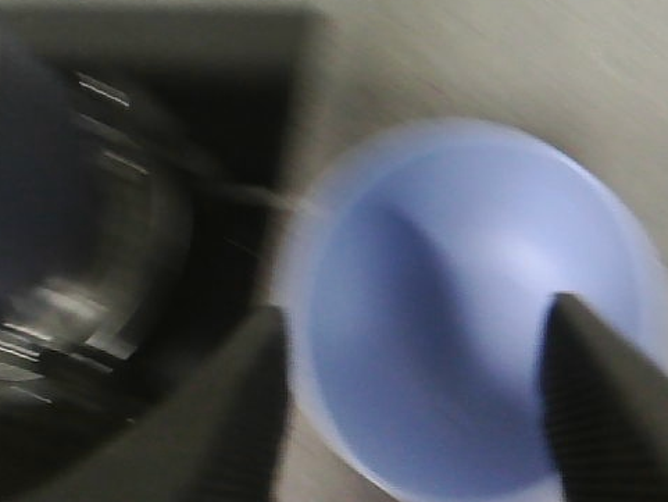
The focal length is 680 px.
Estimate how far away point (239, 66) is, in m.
0.440
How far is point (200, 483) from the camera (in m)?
0.069
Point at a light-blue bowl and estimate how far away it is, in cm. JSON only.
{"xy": [429, 255], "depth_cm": 32.6}
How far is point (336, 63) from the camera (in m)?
0.430
